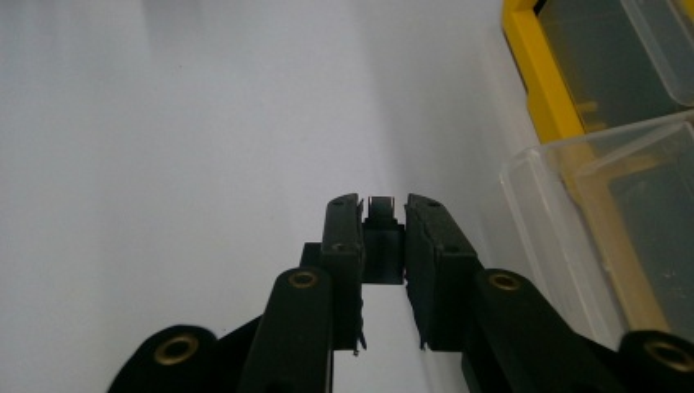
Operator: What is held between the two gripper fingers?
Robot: A small black object
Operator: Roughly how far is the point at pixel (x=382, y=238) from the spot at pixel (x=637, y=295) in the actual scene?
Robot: 20.4 cm
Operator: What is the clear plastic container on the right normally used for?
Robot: Storing small items
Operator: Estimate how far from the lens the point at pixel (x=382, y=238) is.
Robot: 8.8 cm
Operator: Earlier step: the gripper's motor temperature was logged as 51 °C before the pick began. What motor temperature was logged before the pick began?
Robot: 51 °C
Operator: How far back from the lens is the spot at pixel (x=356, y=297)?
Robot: 7.3 cm
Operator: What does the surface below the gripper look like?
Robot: Plain, smooth and whitish
